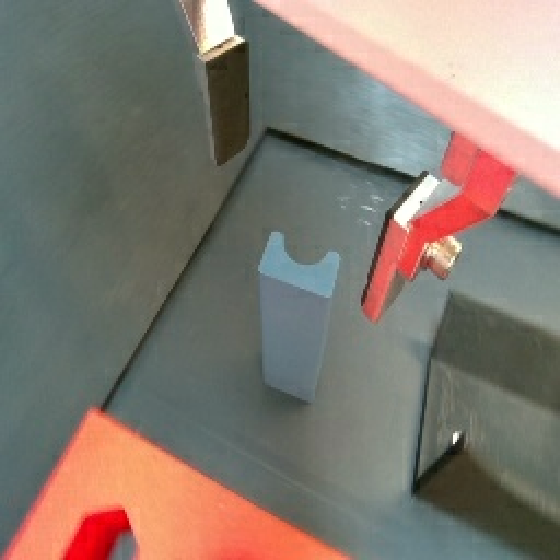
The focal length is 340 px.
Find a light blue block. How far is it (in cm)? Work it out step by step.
Location: (296, 298)
Edge pixels: (260, 311), (327, 323)
Span in the image = √((327 − 260)² + (323 − 311)²) = 68 px
Physical span ≈ 3.8 cm
Depth = focal length × physical span / span in the image = 340 × 3.8 / 68 = 19.0 cm
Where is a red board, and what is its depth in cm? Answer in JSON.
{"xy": [173, 512], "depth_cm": 16.9}
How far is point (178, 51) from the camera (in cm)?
31.0
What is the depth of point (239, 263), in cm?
30.6
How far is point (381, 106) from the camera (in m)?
0.348
